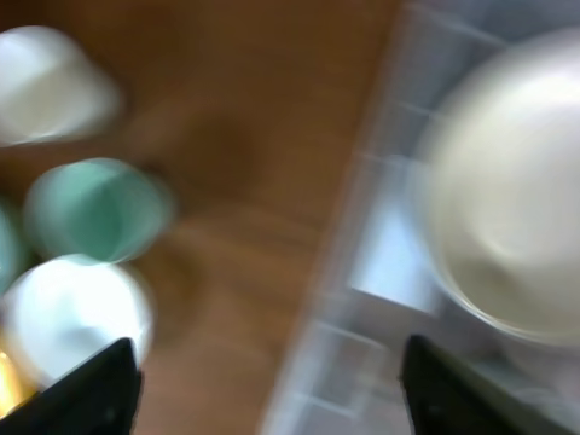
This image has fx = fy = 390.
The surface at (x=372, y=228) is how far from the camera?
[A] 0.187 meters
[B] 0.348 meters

[B]

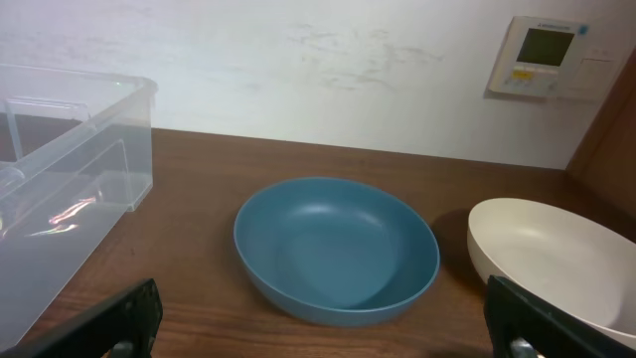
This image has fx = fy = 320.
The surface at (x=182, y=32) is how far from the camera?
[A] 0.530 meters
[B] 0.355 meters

[A]

